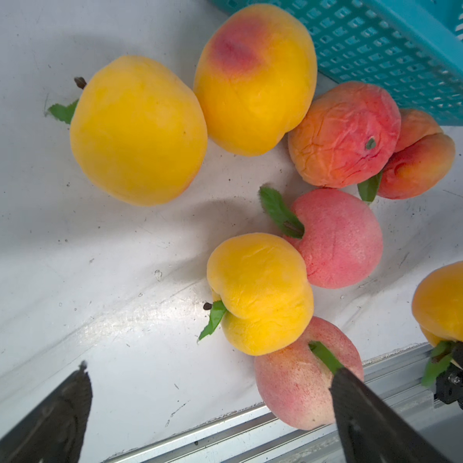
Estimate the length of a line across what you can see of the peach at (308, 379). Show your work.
Physical size ≈ 7.7 cm
Endpoints: (268, 408), (355, 347)
Size in pixels = √((355 − 268)² + (408 − 347)²) = 106 px
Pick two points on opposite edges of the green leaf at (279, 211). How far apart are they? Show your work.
Physical size ≈ 5.3 cm
Endpoints: (261, 186), (299, 238)
Size in pixels = √((299 − 261)² + (238 − 186)²) = 64 px
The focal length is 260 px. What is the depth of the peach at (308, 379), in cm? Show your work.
Distance = focal length × physical size ÷ size in pixels = 260 × 7.7 ÷ 106 = 18.9 cm
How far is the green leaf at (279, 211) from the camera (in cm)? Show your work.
Distance = focal length × physical size ÷ size in pixels = 260 × 5.3 ÷ 64 = 21.5 cm
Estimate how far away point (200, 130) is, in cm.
13.4
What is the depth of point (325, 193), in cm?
19.1
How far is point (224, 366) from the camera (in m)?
0.235
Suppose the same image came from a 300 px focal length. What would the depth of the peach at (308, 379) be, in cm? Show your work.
Distance = focal length × physical size ÷ size in pixels = 300 × 7.7 ÷ 106 = 21.8 cm
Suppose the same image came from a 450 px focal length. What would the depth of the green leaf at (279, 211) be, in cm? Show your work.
Distance = focal length × physical size ÷ size in pixels = 450 × 5.3 ÷ 64 = 37.3 cm
